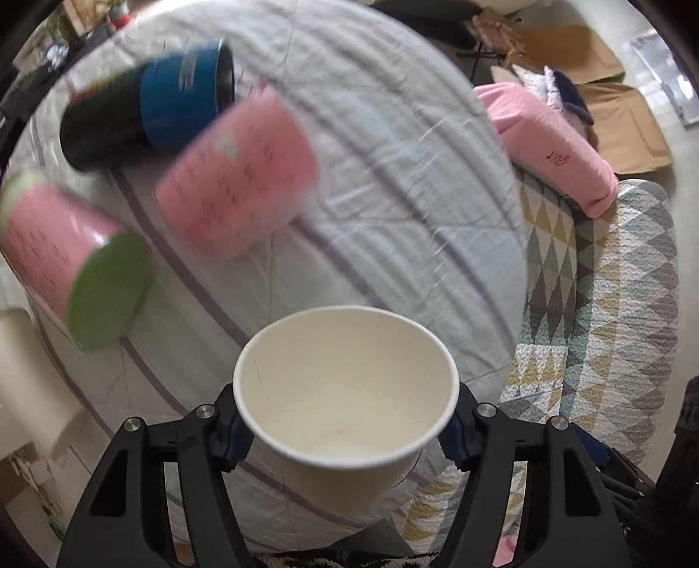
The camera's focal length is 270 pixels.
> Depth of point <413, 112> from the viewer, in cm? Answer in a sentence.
The depth of point <413, 112> is 17 cm.
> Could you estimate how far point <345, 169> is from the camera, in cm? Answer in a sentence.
The distance between the lens and point <345, 169> is 16 cm.
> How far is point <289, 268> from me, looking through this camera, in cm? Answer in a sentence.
The camera is separated from point <289, 268> by 15 cm.
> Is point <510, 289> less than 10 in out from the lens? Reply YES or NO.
YES
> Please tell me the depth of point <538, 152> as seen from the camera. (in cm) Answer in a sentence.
From the viewpoint of this photo, point <538, 152> is 51 cm away.
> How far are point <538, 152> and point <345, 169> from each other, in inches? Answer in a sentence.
In the real scene, point <538, 152> and point <345, 169> are separated by 28 in, point to point.
